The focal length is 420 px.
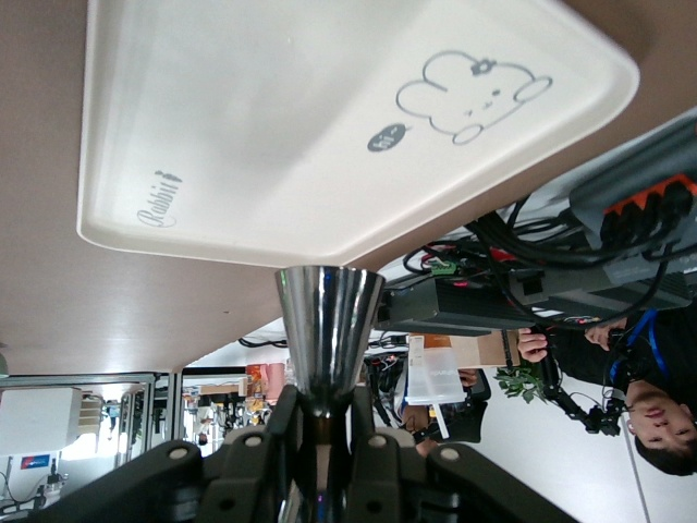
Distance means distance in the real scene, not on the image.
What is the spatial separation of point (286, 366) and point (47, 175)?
1522 mm

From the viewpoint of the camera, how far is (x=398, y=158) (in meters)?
0.251

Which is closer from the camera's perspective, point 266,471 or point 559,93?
point 266,471

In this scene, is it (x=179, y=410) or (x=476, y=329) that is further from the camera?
(x=179, y=410)

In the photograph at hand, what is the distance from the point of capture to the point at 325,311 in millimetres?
137

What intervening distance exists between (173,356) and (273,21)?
44.18 inches

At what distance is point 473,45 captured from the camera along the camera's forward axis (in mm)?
172

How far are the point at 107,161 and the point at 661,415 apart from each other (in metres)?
1.644

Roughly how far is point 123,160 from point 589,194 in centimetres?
31.6

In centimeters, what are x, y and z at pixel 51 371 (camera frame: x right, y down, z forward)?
(-91.6, 32.0, 127.6)

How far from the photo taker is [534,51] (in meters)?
0.177

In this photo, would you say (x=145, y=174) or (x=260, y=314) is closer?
(x=145, y=174)

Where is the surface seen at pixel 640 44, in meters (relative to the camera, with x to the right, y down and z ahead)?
(0.124, -0.095, 0.180)

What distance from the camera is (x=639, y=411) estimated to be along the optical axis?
4.490 ft

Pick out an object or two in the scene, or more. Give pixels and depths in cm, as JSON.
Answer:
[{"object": "tray", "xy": [271, 108], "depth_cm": 20.0}, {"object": "cup", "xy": [328, 327], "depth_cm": 13.8}]

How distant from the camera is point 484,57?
0.178 m

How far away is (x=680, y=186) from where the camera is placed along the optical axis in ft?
0.879

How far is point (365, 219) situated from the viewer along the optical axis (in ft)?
1.103
